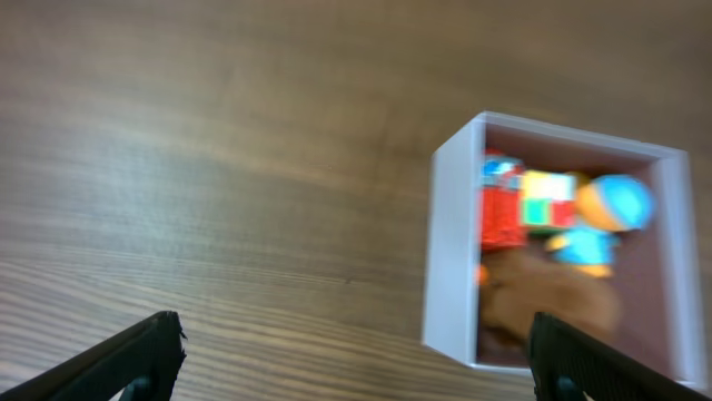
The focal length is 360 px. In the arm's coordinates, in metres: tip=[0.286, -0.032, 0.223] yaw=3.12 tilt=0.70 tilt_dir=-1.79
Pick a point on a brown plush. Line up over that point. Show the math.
Brown plush: at (532, 285)
Spot straight below the gripper: (310, 297)
Offset right in the picture ≈ 0.175 m
Offset up in the picture ≈ 0.012 m
Picture right, in the arm's axes = (cos(yaw), sin(yaw)) = (cos(3.12), sin(3.12)) = (-1.000, 0.022)
Picture up, in the arm's axes = (-sin(yaw), cos(yaw)) = (-0.022, -1.000)
Move = offset right × picture right + offset up × picture up = 0.175 × (-1.000, 0.022) + 0.012 × (-0.022, -1.000) = (-0.175, -0.008) m
Goal = tip + move = (0.286, -0.032) + (-0.175, -0.008) = (0.111, -0.040) m
Length of the move = √((-0.175)² + (-0.008)²) = 0.175 m
Already lined up (within 0.02 m)? 0.175 ≥ 0.02, so no
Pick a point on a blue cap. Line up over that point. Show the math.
Blue cap: at (626, 196)
Spot straight below the gripper: (310, 297)
Offset right in the picture ≈ 0.264 m
Offset up in the picture ≈ 0.088 m
Picture right, in the arm's axes = (cos(yaw), sin(yaw)) = (cos(3.12), sin(3.12)) = (-1.000, 0.022)
Picture up, in the arm's axes = (-sin(yaw), cos(yaw)) = (-0.022, -1.000)
Move = offset right × picture right + offset up × picture up = 0.264 × (-1.000, 0.022) + 0.088 × (-0.022, -1.000) = (-0.266, -0.082) m
Goal = tip + move = (0.286, -0.032) + (-0.266, -0.082) = (0.020, -0.114) m
Length of the move = √((-0.266)² + (-0.082)²) = 0.278 m
Already lined up (within 0.02 m)? 0.278 ≥ 0.02, so no
